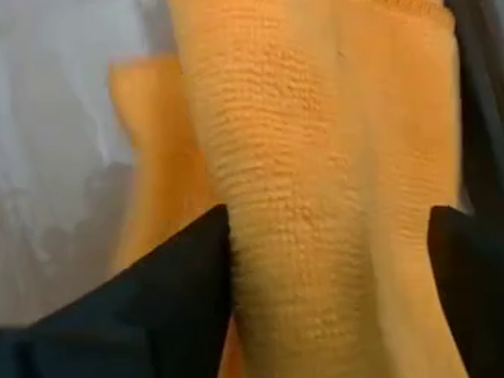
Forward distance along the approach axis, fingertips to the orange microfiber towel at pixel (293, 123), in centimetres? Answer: About 0.8 cm.
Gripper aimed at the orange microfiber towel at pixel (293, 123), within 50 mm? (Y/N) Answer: Y.
